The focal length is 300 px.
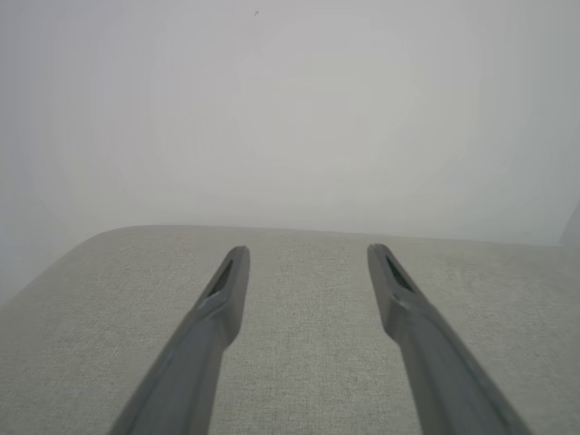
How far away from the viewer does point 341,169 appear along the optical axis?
627 mm

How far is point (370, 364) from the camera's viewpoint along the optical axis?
0.818ft

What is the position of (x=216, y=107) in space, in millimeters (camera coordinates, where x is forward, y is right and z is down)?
(580, -138, -210)

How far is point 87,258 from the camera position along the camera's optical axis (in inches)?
16.48

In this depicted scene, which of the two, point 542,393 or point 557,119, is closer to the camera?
point 542,393

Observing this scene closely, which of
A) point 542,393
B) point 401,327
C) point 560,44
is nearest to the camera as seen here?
point 401,327

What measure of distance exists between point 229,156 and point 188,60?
7.14 inches

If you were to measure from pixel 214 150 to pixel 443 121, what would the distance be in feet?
1.54

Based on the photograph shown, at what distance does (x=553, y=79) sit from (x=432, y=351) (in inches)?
29.86

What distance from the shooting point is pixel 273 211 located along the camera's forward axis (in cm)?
66.9

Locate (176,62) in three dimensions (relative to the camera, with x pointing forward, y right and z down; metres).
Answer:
(0.547, -0.203, -0.277)

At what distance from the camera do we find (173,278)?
0.36m

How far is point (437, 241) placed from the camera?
0.48 metres

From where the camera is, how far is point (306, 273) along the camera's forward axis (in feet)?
1.21

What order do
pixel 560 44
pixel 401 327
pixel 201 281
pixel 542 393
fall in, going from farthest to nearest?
pixel 560 44
pixel 201 281
pixel 542 393
pixel 401 327

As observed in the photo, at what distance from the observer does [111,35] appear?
1.735ft

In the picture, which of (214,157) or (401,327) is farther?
(214,157)

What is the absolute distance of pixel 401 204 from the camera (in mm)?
659

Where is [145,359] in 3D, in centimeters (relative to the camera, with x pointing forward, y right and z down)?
(25.4, -12.4, 12.3)

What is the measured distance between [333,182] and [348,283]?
1.077 feet

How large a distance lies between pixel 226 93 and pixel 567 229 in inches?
37.32

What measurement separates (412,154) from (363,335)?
0.46 m

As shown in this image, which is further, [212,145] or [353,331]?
[212,145]
